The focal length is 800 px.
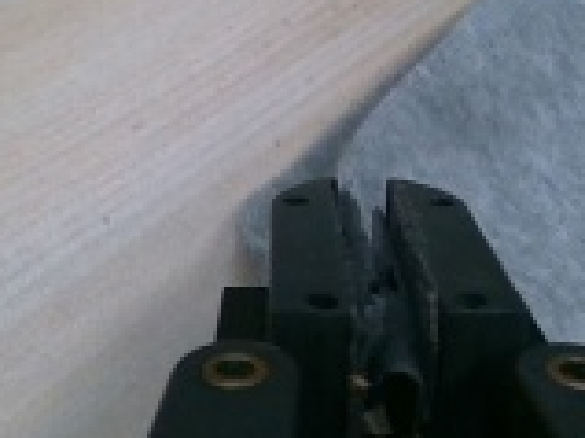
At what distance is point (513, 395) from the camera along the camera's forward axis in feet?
0.224

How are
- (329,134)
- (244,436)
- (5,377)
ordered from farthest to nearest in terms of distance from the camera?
(329,134) → (5,377) → (244,436)

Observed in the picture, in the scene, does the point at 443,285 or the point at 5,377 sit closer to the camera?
the point at 443,285

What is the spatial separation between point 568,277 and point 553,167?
0.061 ft

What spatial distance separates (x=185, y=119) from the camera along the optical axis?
148mm

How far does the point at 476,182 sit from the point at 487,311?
0.173ft

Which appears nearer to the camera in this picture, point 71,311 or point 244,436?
point 244,436

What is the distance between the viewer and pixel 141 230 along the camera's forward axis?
5.37 inches

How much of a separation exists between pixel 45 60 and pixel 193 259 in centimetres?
4.9

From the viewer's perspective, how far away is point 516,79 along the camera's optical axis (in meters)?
0.131

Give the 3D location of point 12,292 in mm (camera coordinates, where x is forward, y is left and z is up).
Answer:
(128, 45, -12)

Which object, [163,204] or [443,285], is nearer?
[443,285]

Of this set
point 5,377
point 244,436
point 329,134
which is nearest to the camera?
point 244,436

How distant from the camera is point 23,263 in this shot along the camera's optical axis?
13.1 centimetres

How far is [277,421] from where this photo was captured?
6.4cm

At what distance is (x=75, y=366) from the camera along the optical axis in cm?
12.4

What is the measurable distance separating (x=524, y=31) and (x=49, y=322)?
9.4 cm

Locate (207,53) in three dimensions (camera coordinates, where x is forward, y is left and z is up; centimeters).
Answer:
(15.5, 1.6, 3.2)

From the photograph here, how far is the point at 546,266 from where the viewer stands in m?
0.119

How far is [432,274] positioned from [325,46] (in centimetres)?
8.9

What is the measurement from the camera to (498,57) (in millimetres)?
131

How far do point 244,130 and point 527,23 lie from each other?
0.179 feet

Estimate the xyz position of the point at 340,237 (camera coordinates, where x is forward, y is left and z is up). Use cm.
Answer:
(9.3, -0.6, -0.2)
